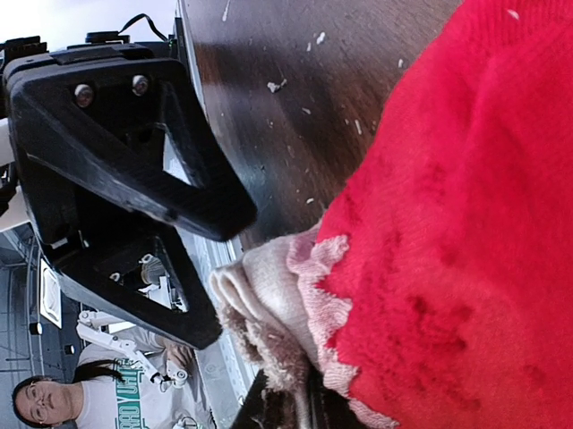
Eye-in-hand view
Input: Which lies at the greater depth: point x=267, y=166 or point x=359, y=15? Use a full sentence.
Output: Of the two, point x=267, y=166 and point x=359, y=15, the farther is point x=267, y=166.
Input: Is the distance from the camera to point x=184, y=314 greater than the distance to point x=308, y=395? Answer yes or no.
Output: Yes.
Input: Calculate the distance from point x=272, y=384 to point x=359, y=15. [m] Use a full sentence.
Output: The 3D distance between point x=272, y=384 and point x=359, y=15 comes to 0.096 meters.
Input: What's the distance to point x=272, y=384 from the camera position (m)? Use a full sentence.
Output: Along the camera's viewing axis, point x=272, y=384 is 0.067 meters out.
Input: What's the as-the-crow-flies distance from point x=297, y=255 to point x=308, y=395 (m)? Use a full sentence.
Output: Measured in 3D, the distance from point x=297, y=255 to point x=308, y=395 is 0.037 meters.
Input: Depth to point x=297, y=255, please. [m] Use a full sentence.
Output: The camera is separated from point x=297, y=255 by 0.079 meters.
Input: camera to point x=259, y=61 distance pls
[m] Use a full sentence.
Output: Judging by eye, point x=259, y=61 is 0.125 meters from the camera.
